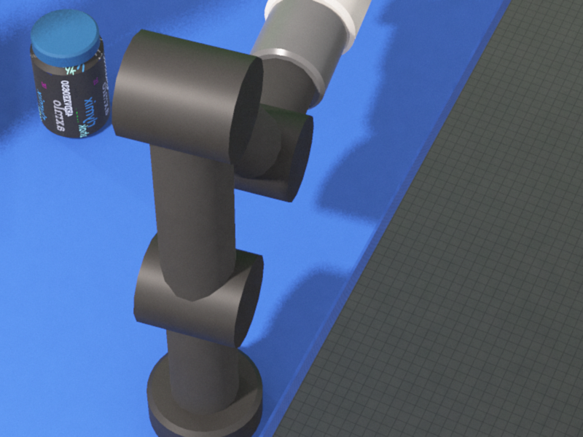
| the jar seen at column 70, row 73 depth from viewpoint | 1.37 metres |
| distance between the jar seen at column 70, row 73 and pixel column 477, row 146 | 1.12 metres |
| depth to pixel column 477, row 146 | 2.40 metres |
| pixel column 460, row 197 camera depth | 2.34 metres |
| more distant: pixel column 380, row 183 or pixel column 183, row 432 | pixel column 380, row 183 |
| camera depth of pixel column 504, row 330 | 2.20 metres |
| pixel column 530, row 379 depth (from camera) | 2.15 metres |
